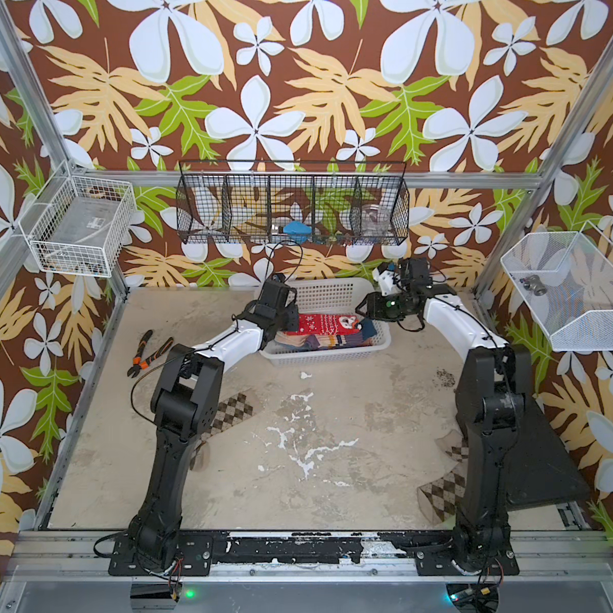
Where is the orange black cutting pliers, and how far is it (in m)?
(168, 342), 1.074 m
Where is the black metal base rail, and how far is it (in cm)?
(197, 556), 75.1 cm
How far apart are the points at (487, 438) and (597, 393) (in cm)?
39.3
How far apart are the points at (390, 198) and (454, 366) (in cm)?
49.5
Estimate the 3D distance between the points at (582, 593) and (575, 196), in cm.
83.3
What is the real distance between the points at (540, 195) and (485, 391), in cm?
69.0
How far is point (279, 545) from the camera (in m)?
0.77
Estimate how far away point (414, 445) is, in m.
0.91
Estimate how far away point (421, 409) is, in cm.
96.3
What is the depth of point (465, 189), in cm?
98.5
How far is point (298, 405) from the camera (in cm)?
97.1
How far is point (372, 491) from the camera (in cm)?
83.8
